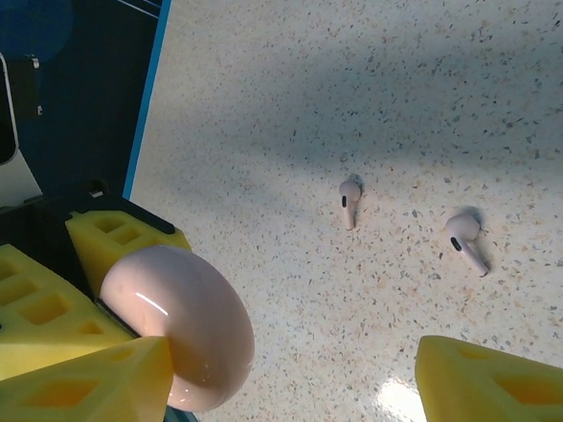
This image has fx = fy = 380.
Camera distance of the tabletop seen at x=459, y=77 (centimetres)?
21.1 cm
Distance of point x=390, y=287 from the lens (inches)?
8.9 in
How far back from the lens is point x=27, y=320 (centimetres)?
9.7 cm
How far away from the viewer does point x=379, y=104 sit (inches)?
9.9 in
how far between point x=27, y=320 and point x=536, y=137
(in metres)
0.214 m
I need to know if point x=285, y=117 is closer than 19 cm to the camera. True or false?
false
